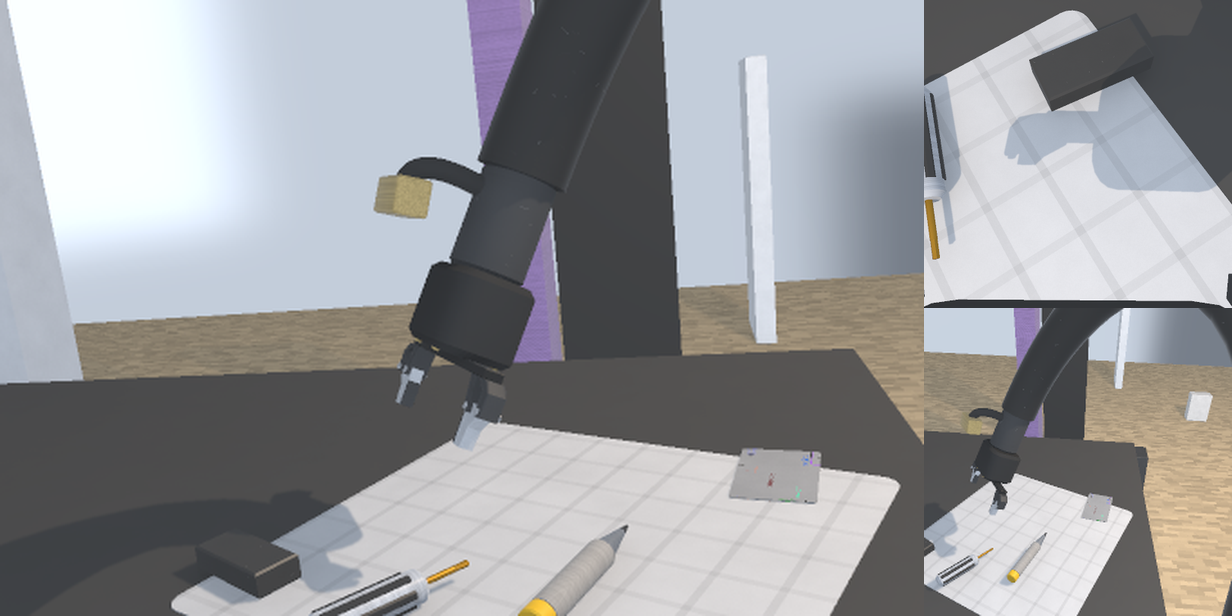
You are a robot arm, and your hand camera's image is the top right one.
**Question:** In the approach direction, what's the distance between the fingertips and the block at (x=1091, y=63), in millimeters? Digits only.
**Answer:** 107

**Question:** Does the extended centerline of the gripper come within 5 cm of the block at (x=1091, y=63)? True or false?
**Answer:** False.

